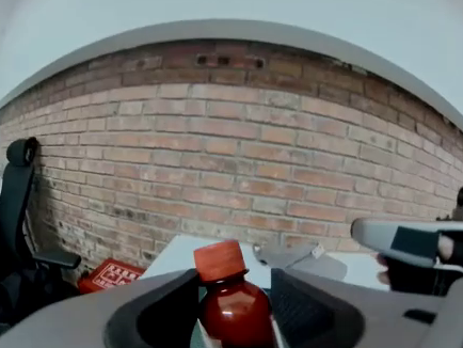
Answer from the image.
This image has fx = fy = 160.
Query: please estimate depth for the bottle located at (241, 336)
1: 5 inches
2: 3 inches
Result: 2
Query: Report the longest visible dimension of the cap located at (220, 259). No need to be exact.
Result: 1 inch
